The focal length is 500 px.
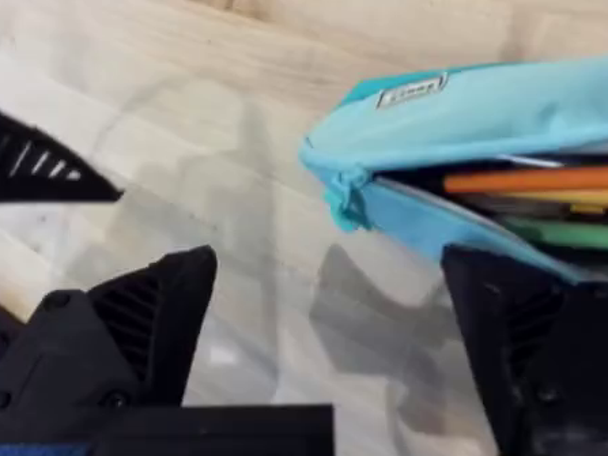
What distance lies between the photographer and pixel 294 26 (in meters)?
0.317

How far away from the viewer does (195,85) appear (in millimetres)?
352

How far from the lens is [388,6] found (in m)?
0.289

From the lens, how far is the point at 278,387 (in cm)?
31.9

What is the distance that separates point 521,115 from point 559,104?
14 mm

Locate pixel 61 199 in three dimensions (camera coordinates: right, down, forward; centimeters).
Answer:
(-9.9, -1.2, 20.9)

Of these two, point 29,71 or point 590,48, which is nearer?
point 590,48

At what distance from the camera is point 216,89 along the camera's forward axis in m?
0.344

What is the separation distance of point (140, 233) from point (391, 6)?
0.767 feet

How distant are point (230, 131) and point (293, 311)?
12.8 cm

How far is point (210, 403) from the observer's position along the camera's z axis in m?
0.343

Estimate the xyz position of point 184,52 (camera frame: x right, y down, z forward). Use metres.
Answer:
(-0.085, -0.125, 0.357)

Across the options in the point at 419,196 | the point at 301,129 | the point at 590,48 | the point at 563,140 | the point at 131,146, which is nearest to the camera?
the point at 563,140

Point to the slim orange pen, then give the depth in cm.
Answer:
(592, 178), 20.3 cm

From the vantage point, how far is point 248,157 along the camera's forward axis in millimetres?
332

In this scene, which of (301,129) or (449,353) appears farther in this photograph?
(301,129)

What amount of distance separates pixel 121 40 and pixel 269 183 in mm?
174

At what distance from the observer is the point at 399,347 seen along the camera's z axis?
284 mm
